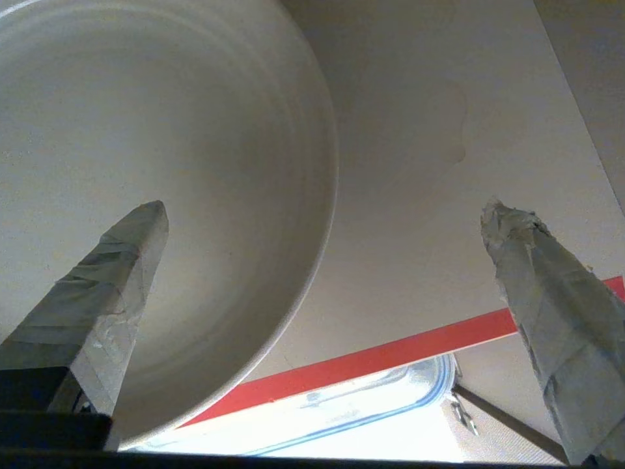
1. Tell me whether the surface at (x=29, y=184) is closer to the camera than the surface at (x=505, y=388).
Yes.
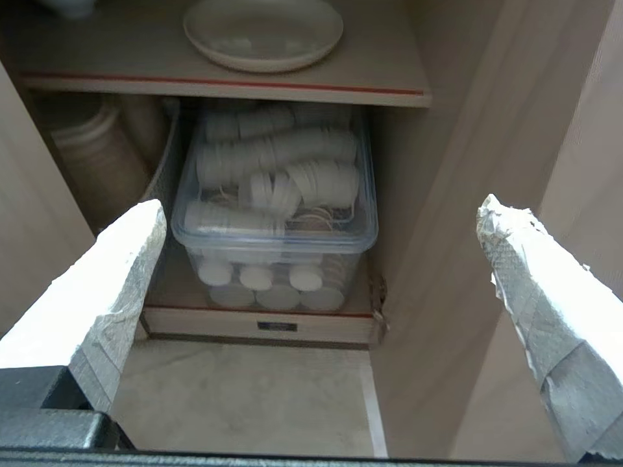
2. Tell me whether the round cream-white shallow dish at (x=263, y=32) is closer to the camera than the surface at (x=476, y=264).
No.
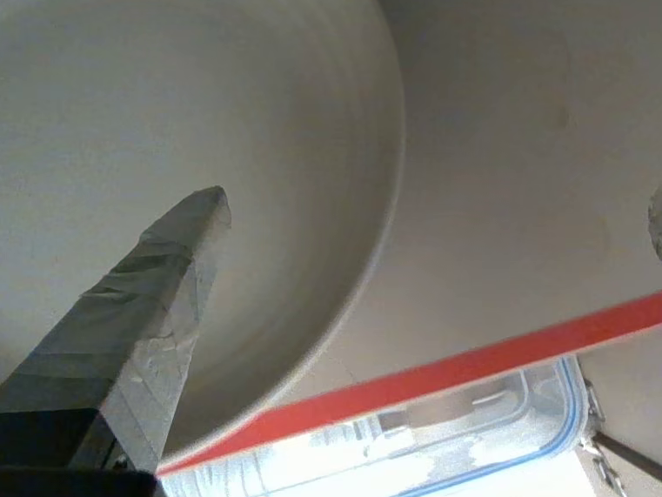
3. Tell me whether the dish at (x=59, y=137) is closer to the camera than the bare shelf at (x=538, y=137).
No.
